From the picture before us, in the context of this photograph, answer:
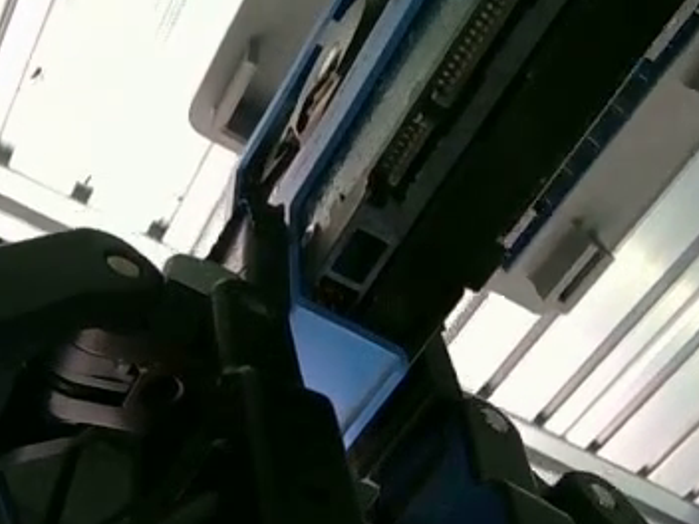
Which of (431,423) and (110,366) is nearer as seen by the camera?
(110,366)

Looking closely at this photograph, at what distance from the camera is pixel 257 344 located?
10.5 centimetres

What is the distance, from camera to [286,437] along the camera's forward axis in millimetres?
85

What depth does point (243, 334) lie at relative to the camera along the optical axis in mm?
106

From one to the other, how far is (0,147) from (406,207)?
30.1 centimetres

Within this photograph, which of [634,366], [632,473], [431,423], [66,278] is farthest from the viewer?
[632,473]

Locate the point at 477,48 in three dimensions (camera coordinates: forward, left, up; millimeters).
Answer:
(108, -16, 28)

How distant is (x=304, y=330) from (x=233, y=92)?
23.8 centimetres

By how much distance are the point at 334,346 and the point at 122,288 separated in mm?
34

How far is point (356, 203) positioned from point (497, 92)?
24 mm

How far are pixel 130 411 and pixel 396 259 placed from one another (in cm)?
4.4

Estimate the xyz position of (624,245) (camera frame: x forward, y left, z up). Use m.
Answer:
(0.407, -0.136, 0.007)

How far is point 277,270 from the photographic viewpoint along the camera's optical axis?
0.126 m

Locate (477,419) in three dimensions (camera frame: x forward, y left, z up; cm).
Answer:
(12.3, -2.0, -2.5)

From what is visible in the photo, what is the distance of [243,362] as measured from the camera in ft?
0.326

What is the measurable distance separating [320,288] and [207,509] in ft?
0.149

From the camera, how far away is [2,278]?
90 mm

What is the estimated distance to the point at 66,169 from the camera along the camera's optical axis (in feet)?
1.198

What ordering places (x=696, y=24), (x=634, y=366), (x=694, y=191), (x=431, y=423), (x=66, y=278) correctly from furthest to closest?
(x=634, y=366) > (x=694, y=191) > (x=696, y=24) > (x=431, y=423) > (x=66, y=278)

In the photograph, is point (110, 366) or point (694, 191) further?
point (694, 191)

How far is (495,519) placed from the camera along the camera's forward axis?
0.319ft

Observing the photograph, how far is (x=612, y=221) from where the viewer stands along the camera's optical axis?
39.4 centimetres
